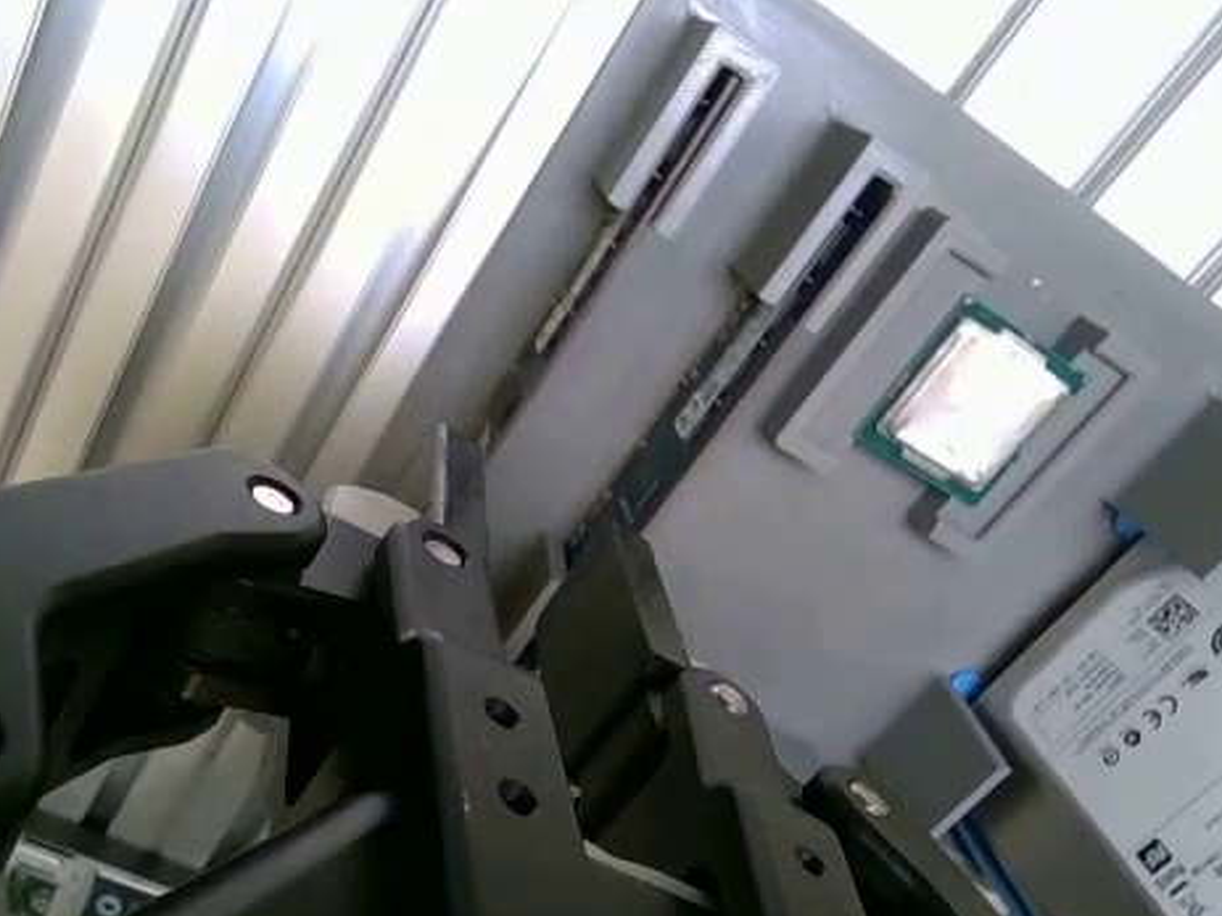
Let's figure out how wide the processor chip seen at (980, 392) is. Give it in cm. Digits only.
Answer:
3.5
